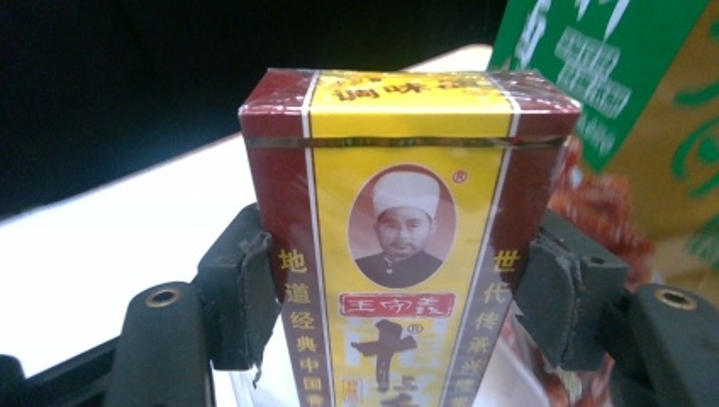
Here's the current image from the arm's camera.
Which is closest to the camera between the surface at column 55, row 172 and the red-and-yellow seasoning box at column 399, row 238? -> The red-and-yellow seasoning box at column 399, row 238
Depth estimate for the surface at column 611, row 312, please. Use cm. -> Roughly 6.6 cm
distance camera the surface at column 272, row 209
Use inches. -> Roughly 3.0 in
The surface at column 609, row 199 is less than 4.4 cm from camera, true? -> No
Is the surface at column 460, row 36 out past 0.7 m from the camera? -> Yes
